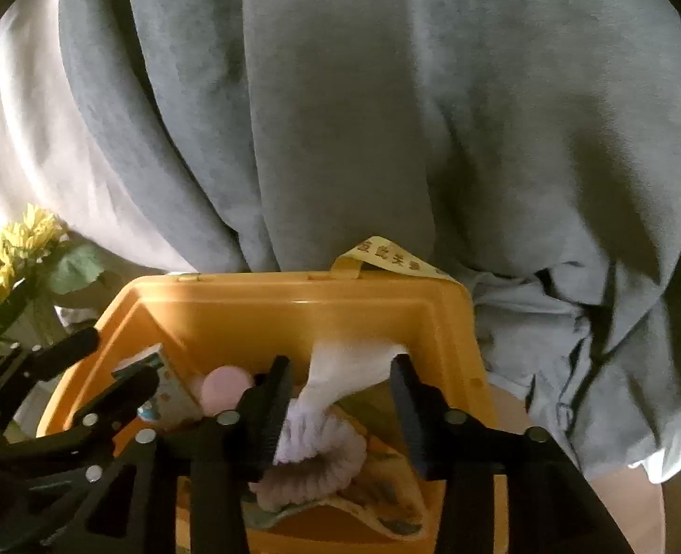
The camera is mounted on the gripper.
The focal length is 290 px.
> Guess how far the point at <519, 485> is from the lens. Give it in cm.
5.4 centimetres
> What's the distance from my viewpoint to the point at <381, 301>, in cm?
20.7 centimetres
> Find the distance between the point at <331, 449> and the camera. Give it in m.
0.145 metres
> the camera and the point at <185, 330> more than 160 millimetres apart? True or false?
true
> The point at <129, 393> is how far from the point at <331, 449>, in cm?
11.3 centimetres
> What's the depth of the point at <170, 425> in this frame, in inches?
7.3 inches
